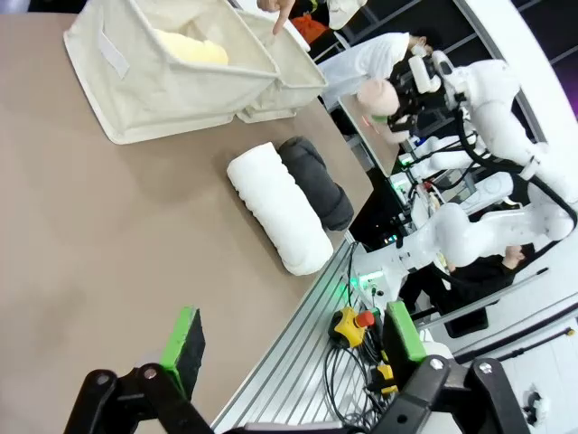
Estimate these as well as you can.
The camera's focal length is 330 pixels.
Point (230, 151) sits 0.546 m from the camera.
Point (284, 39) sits 0.778 m from the camera.
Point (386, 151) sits 2.344 m from the camera.
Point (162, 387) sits 0.084 m from the camera.
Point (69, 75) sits 0.331 m from the camera.
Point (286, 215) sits 0.484 m from the camera.
